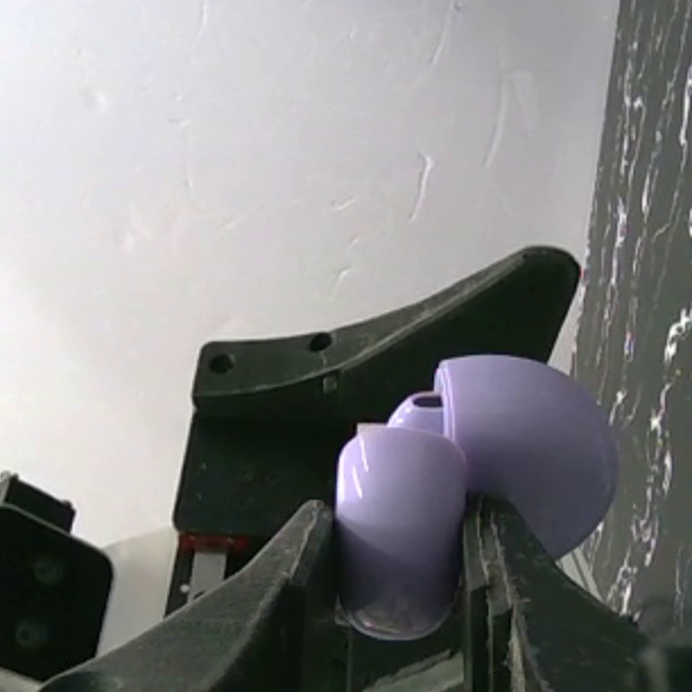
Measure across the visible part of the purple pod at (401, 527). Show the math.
Real size ≈ 3.2 cm
Edge pixels: (401, 428), (401, 638)
Apparent size = 638 − 428 = 210 px
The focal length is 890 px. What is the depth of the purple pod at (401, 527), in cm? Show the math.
Depth = focal length × real size / apparent size = 890 × 3.2 / 210 = 13.6 cm
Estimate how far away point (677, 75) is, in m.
0.546
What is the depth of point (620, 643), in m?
0.084
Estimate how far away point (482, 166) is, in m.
0.756
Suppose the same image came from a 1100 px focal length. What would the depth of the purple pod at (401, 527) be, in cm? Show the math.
Depth = focal length × real size / apparent size = 1100 × 3.2 / 210 = 16.8 cm
